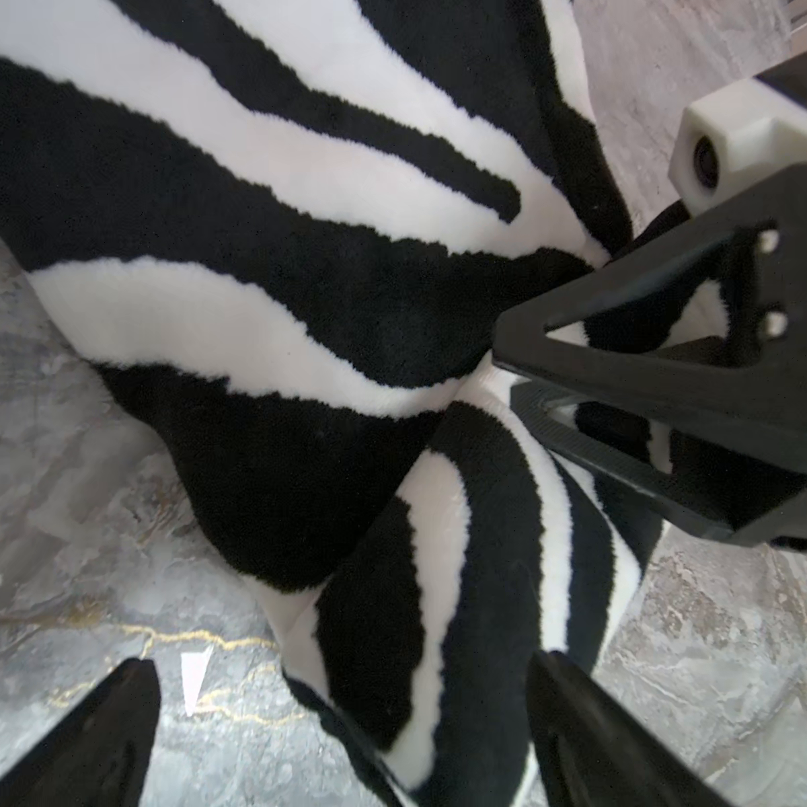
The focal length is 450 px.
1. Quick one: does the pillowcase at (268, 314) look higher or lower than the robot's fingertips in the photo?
In the photo, the pillowcase at (268, 314) appears higher than the robot's fingertips.
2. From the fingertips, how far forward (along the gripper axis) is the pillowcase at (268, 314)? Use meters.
Still 0.074 m.
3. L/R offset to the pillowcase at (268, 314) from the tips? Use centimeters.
Close to 2.4 cm left.
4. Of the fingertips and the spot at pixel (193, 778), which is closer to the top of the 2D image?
The fingertips are nearer the top of the 2D image than the spot at pixel (193, 778).
